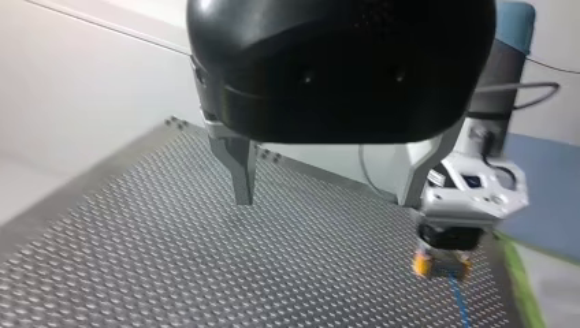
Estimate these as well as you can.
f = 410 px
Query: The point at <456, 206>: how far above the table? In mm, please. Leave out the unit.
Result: 256
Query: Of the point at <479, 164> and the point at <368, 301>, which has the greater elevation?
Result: point at <479, 164>
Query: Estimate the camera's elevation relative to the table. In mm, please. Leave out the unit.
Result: 433
